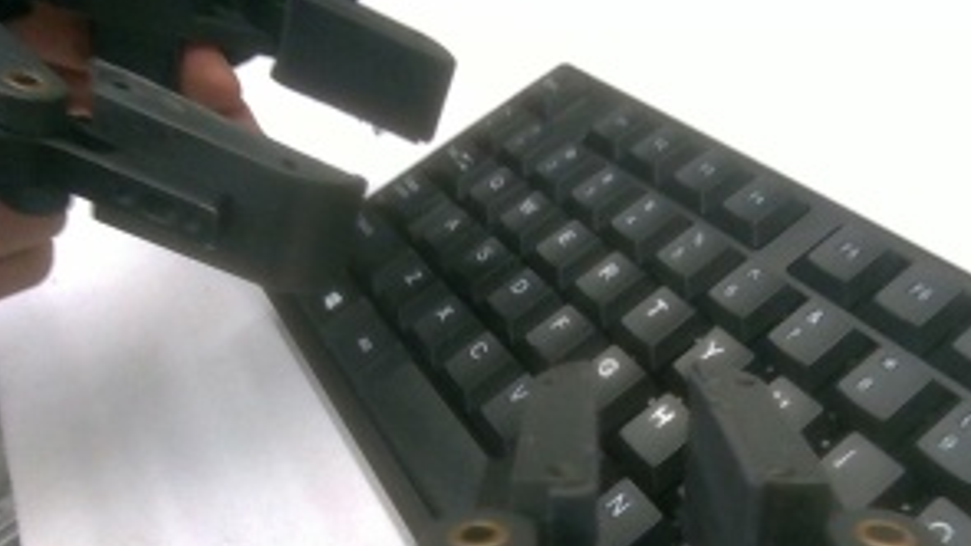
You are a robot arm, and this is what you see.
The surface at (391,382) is 0.7 inches above the tabletop.
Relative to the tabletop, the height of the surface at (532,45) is 0.0 inches.
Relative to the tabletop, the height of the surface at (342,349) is 0.7 inches.
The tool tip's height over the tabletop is 2.1 inches.
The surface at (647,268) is 0.7 inches above the tabletop.
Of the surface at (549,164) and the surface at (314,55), the surface at (314,55) is higher.
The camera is 5.8 inches above the tabletop.
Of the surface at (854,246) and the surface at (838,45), the surface at (854,246) is higher.
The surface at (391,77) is 2.6 inches above the tabletop.
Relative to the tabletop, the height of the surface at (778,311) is 0.8 inches.
